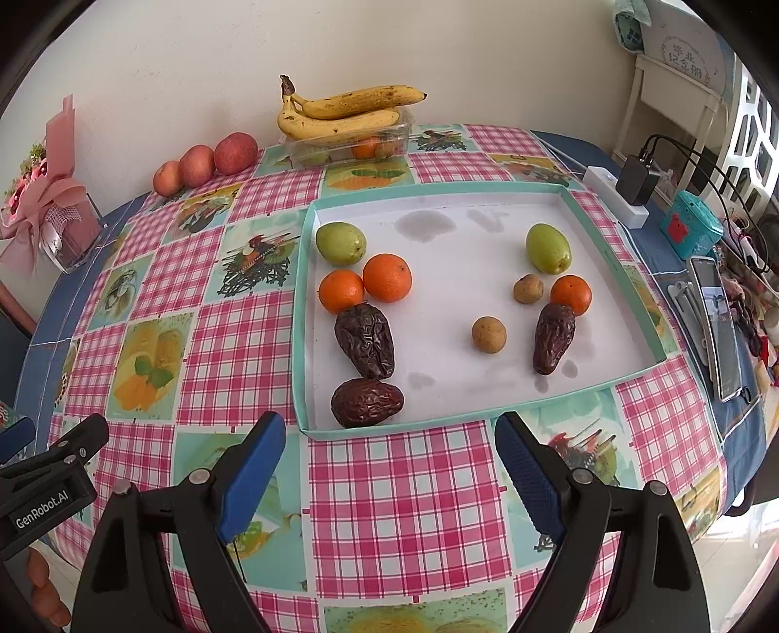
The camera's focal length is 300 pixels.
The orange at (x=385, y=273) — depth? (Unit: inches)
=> 8.4 in.
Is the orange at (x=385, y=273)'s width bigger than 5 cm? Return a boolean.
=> False
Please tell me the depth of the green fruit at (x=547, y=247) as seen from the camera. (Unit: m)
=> 0.221 m.
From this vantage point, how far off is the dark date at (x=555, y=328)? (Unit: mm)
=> 188 mm.
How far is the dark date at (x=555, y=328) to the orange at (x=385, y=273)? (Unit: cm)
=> 13.0 cm.
